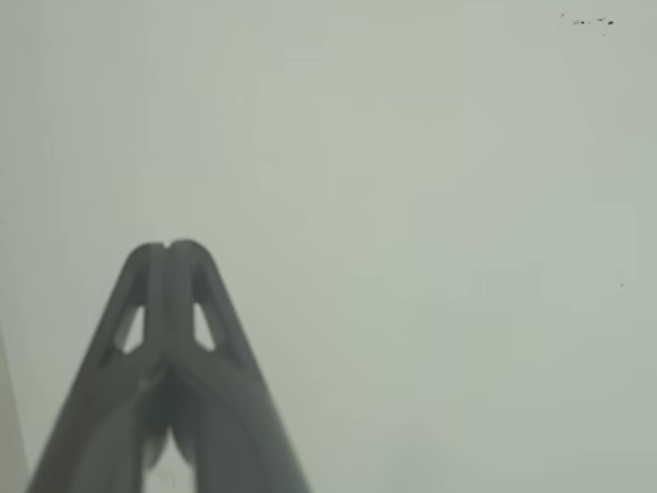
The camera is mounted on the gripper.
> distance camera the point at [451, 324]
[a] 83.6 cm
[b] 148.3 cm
a
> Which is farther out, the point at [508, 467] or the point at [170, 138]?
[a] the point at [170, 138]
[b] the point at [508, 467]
b
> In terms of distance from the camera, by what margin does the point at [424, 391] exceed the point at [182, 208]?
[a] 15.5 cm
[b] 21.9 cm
b
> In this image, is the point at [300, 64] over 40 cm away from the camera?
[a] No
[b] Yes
b
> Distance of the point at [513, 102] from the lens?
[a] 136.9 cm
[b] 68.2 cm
b
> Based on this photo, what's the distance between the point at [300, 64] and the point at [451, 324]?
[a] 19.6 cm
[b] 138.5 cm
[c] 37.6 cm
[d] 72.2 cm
c
